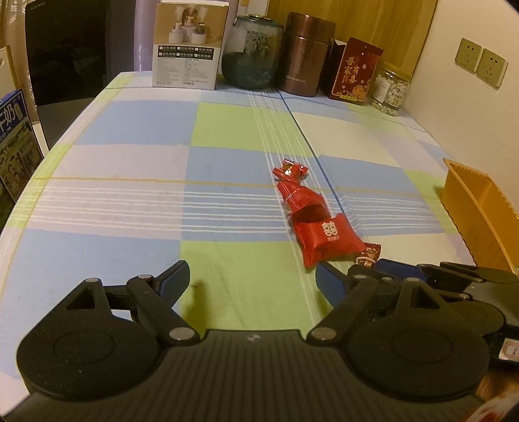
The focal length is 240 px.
In the frame, is the brown canister to the right or to the left of the small jar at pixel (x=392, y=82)?
Answer: Left.
The small jar at pixel (x=392, y=82) needs to end up where the small red candy at pixel (x=327, y=239) is; how far left/right, up/down and forward/back should it go by the camera's axes?
Answer: Left: 30.7 cm, down: 35.6 cm and back: 30.6 cm.
With respect to the picture, does the brown canister head down or up to reach the small red candy?
Answer: Down.
To be at the small red candy, must the brown canister go farther from the camera or closer to it?
Answer: Closer.
Is the small red candy over 5 cm wide? True or false?
Answer: False.
